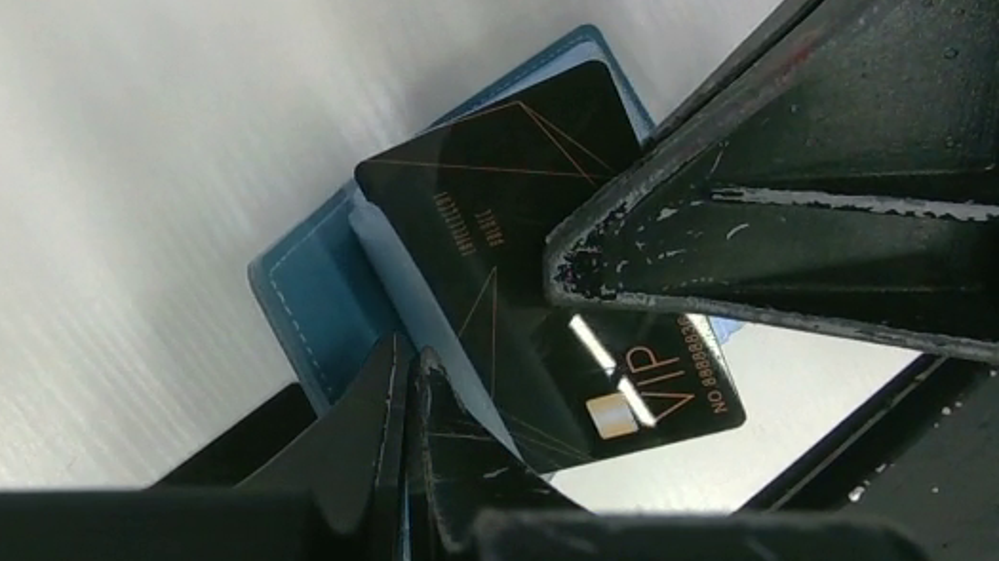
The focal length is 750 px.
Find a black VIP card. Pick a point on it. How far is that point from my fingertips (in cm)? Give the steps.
Where the fingertips would meet: pixel (404, 365), depth ≈ 14.9 cm
Black VIP card: pixel (590, 383), depth ≈ 15.8 cm
Ahead = object depth - fingertip depth = 15.8 - 14.9 = 0.9 cm
Right of the fingertips ≈ 4.0 cm
Down from the fingertips ≈ 0.5 cm
Straight-line distance = √(ahead² + right² + down²) = √(0.9² + 4.0² + 0.5²) = 4.1 cm
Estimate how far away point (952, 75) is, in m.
0.111
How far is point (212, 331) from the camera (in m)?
0.194
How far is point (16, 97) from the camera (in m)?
0.180
